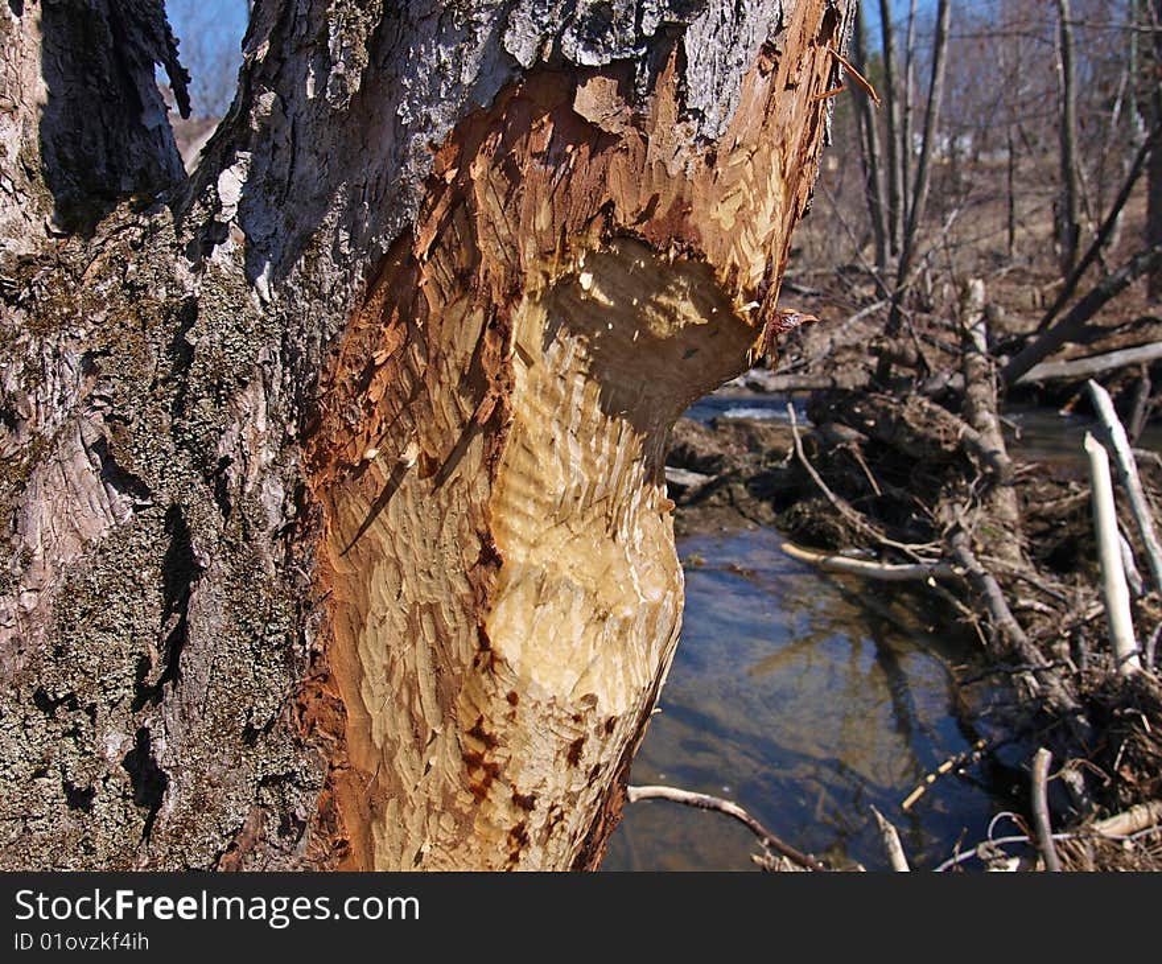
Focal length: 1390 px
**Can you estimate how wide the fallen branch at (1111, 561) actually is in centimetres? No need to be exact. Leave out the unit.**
5

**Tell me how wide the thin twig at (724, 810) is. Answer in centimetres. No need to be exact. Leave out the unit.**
3

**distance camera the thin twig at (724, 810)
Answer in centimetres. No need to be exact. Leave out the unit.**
300

